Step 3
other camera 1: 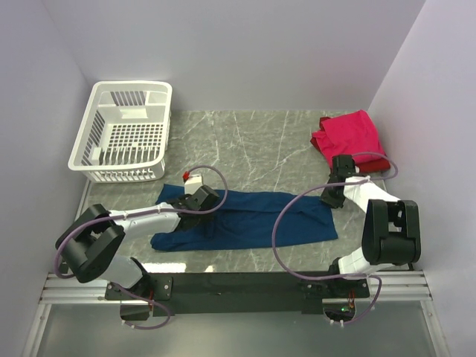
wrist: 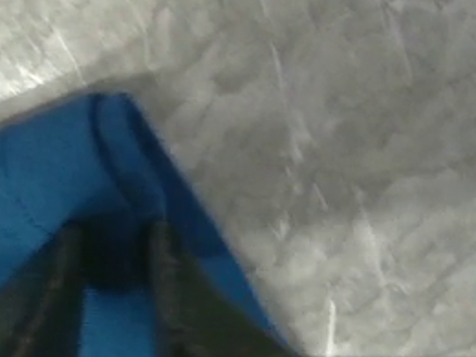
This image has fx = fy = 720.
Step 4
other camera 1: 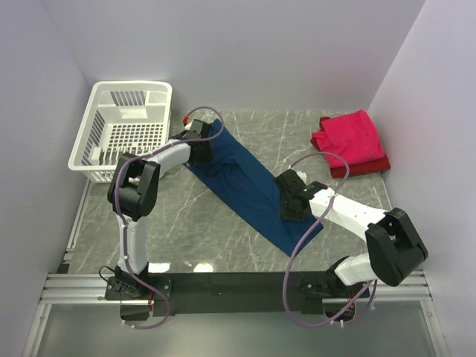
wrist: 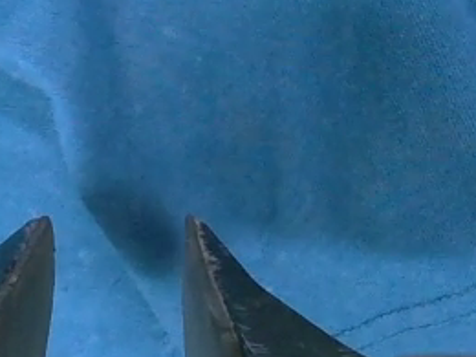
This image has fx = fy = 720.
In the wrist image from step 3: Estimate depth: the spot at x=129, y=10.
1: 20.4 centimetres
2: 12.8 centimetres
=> 2
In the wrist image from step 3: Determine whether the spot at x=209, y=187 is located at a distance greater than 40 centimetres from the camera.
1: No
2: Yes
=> 1
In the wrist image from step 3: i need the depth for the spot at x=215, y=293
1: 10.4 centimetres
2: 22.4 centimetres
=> 1
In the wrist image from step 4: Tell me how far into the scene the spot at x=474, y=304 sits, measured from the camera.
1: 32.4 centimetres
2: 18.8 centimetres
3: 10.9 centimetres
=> 2
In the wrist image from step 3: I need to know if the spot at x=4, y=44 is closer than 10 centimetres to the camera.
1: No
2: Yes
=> 1
